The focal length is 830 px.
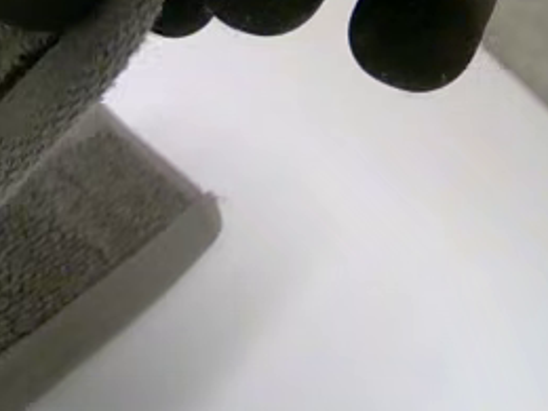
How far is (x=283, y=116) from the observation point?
435mm

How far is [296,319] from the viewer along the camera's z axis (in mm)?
343

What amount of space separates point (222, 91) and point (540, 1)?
1.037 feet

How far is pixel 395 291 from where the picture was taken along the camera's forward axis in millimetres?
395

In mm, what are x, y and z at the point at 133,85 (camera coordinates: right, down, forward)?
(-64, -55, 376)

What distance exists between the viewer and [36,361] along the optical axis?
26.3 cm

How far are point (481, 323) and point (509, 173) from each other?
0.512ft

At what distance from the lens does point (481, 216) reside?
1.620ft

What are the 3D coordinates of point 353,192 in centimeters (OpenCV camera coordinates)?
(3.8, -0.7, 42.9)

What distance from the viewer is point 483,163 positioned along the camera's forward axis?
0.54 meters

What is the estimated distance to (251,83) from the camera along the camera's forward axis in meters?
0.44

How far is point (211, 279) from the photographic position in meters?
0.33

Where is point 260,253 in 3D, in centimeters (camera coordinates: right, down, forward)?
(-0.7, 2.0, 35.5)

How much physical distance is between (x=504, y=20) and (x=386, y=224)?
0.28 m

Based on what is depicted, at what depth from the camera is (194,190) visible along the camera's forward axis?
1.171 feet

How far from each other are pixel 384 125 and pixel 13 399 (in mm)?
299
